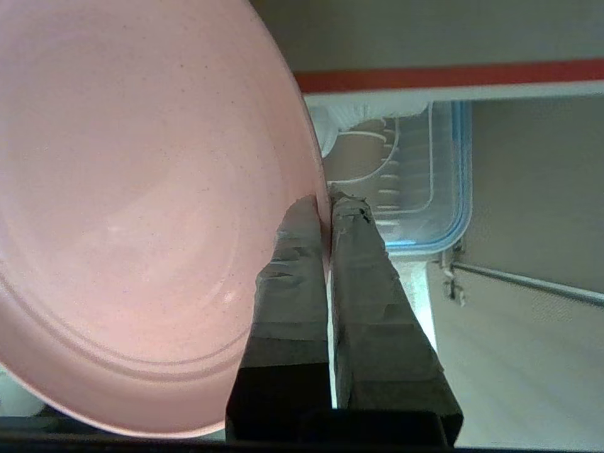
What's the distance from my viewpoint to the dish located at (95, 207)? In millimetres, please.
approx. 196 mm
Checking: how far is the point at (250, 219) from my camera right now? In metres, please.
approx. 0.169 m
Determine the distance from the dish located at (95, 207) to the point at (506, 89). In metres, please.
approx. 0.195 m
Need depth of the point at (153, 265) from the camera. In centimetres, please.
approx. 19.6 cm
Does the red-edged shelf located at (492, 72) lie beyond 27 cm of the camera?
no
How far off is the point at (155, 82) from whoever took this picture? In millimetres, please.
approx. 164 mm
